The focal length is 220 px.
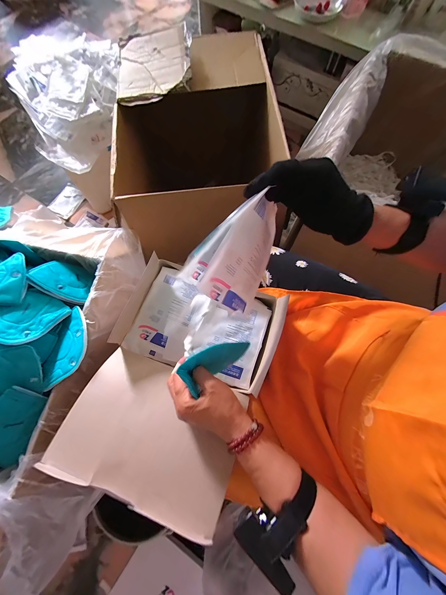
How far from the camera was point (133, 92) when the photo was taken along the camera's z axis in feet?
1.830

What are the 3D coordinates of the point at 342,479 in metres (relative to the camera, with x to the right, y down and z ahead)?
(0.169, 0.256, 0.312)

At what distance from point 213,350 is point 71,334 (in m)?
0.268

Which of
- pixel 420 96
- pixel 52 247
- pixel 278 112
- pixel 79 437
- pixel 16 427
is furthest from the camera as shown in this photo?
pixel 420 96

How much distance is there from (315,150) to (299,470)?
0.723 m

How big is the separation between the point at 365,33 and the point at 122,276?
141.6 centimetres

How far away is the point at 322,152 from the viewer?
579 millimetres

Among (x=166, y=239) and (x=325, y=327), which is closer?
(x=325, y=327)

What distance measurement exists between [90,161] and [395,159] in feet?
3.820

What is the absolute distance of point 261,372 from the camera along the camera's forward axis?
16.43 inches

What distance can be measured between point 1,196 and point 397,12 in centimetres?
189.8

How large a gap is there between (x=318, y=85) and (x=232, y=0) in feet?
1.699

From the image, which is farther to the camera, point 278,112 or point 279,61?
point 279,61

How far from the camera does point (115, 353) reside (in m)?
0.404

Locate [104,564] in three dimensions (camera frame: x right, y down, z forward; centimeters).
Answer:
(-36.7, 82.9, 68.6)

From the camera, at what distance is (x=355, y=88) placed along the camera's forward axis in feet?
1.978

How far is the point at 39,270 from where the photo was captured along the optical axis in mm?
416

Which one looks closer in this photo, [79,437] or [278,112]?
[79,437]

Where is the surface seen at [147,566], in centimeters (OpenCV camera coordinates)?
(-20.0, 71.1, 58.6)

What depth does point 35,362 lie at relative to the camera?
14.54 inches

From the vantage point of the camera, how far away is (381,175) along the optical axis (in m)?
0.894

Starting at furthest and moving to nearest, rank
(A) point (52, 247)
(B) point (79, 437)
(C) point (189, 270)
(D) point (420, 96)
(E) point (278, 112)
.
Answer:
(D) point (420, 96)
(E) point (278, 112)
(A) point (52, 247)
(B) point (79, 437)
(C) point (189, 270)

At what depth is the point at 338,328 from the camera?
403 mm
